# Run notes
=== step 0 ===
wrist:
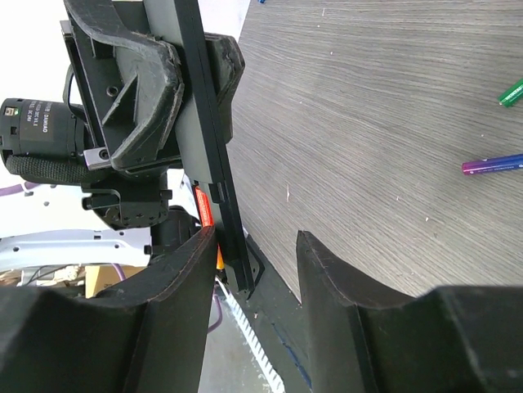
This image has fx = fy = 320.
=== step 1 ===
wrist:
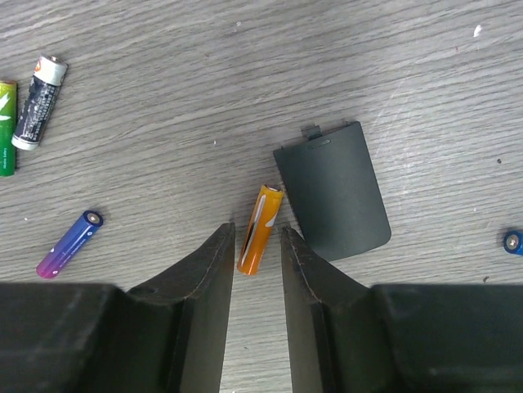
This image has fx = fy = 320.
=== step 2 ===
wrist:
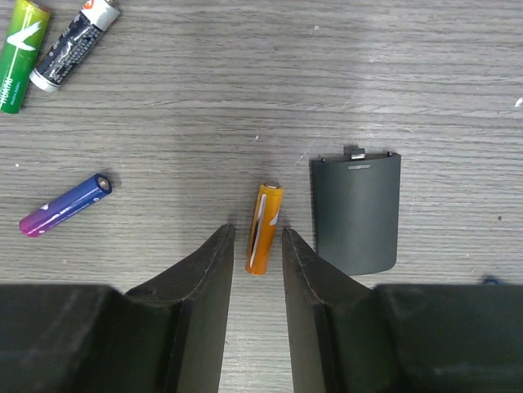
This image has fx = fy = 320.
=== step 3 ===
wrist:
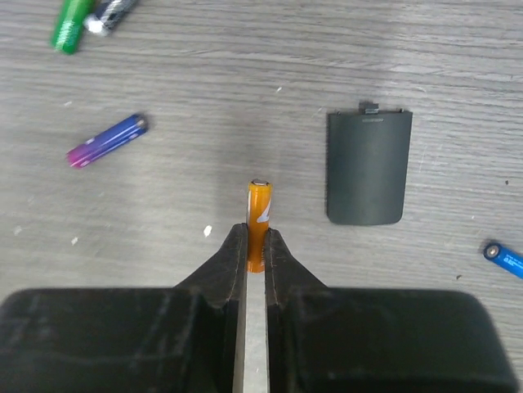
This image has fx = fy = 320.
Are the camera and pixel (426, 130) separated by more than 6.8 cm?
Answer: yes
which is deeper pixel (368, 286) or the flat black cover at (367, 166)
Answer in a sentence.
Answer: Depth comparison of pixel (368, 286) and the flat black cover at (367, 166): the farther is pixel (368, 286).
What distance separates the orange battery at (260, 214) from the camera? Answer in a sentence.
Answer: In camera coordinates, the orange battery at (260, 214) has a depth of 13.5 cm.
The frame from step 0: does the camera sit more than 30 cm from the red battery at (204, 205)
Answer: no
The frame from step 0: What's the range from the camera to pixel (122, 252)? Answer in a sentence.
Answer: The depth at pixel (122, 252) is 41.9 cm.
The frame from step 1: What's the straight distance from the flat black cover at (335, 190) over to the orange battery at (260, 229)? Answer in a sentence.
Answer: Measured in 3D, the distance from the flat black cover at (335, 190) to the orange battery at (260, 229) is 3.7 cm.
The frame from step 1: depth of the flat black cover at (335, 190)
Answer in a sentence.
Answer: The camera sees the flat black cover at (335, 190) at a depth of 13.8 cm.
